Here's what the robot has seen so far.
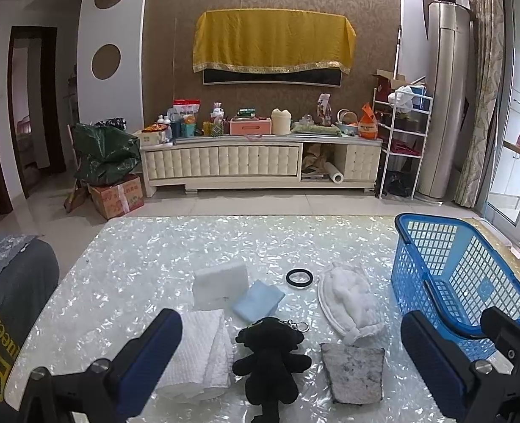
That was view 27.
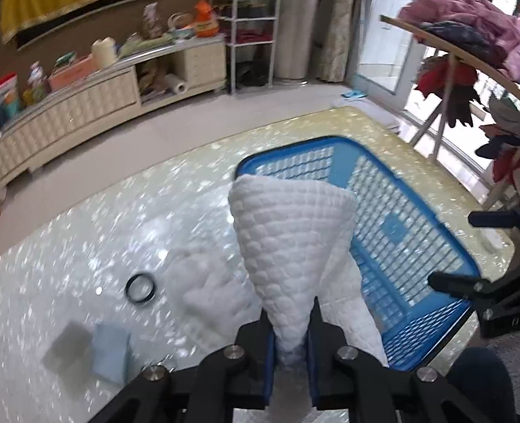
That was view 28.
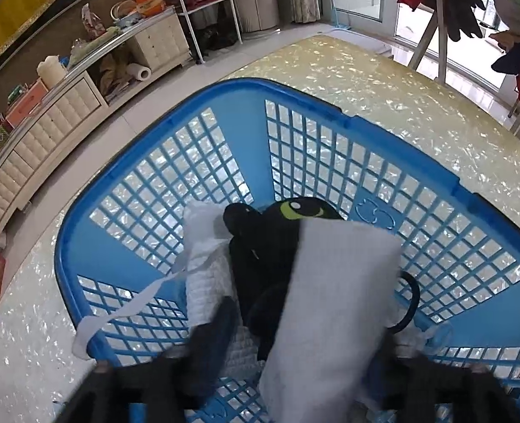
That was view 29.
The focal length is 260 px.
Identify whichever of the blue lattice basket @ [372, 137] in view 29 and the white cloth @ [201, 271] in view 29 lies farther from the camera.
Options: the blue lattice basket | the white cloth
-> the white cloth
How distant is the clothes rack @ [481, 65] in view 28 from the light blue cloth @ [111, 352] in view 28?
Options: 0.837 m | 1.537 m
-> 0.837 m
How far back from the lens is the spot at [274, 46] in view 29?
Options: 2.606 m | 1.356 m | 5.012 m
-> 1.356 m
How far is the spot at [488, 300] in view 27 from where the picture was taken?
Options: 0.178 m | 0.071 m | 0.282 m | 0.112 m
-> 0.282 m
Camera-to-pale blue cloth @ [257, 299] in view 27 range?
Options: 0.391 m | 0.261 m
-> 0.391 m
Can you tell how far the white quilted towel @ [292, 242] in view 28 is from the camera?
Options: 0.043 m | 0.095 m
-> 0.095 m
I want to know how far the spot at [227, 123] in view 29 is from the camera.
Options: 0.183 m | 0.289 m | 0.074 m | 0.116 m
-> 0.183 m
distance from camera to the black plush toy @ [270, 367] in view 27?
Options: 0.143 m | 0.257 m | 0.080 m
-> 0.257 m
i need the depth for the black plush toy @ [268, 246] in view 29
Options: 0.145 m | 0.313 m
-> 0.145 m
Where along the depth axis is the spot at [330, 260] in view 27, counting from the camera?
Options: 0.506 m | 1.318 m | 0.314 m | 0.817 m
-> 0.506 m
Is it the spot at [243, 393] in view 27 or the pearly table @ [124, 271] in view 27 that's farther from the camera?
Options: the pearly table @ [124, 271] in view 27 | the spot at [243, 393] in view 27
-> the pearly table @ [124, 271] in view 27
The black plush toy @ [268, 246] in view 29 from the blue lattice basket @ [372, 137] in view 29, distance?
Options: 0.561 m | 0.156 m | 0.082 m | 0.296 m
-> 0.082 m
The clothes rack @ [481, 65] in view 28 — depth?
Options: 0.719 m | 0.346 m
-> 0.346 m
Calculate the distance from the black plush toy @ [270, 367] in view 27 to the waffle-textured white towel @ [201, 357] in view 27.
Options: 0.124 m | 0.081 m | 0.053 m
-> 0.081 m
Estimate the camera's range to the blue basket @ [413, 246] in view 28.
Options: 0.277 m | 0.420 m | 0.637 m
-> 0.277 m
